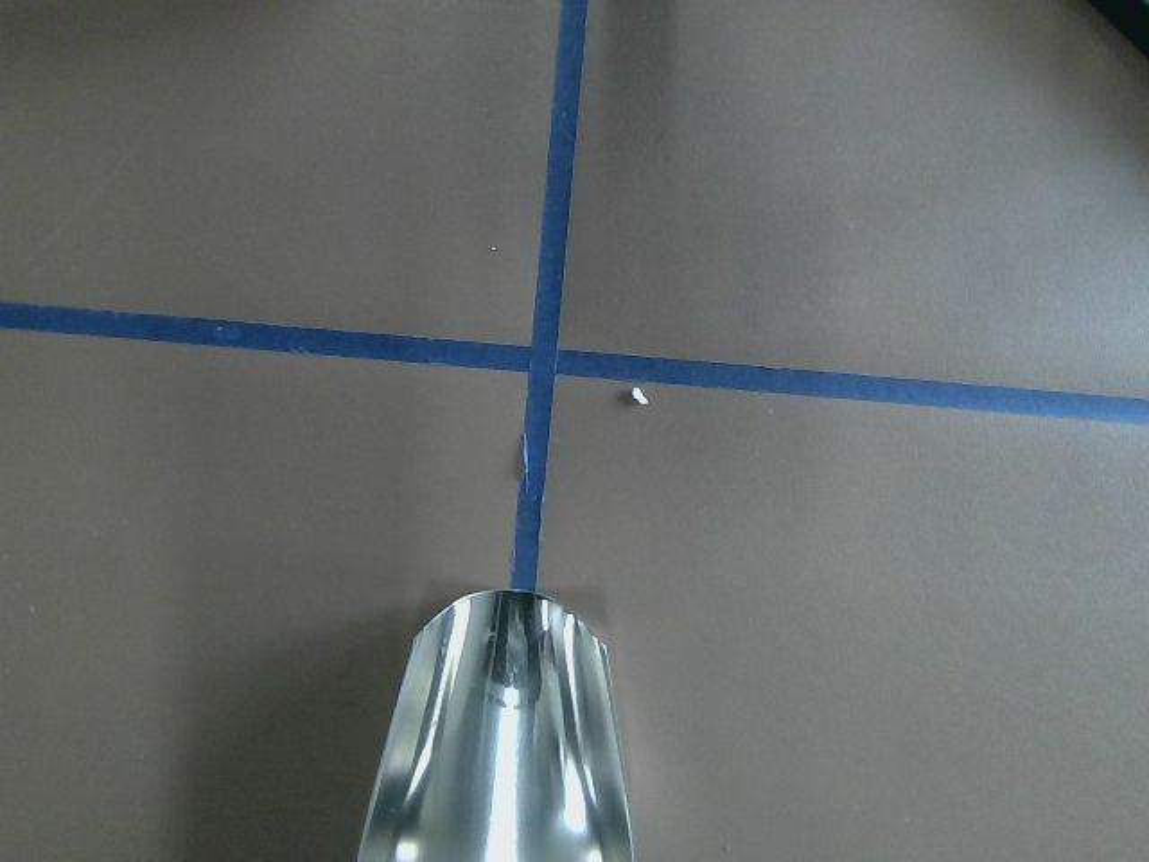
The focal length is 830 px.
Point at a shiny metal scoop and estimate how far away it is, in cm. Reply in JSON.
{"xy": [499, 771], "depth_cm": 29.7}
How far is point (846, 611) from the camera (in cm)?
32.6
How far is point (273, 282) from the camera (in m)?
0.314
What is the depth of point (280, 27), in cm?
31.3
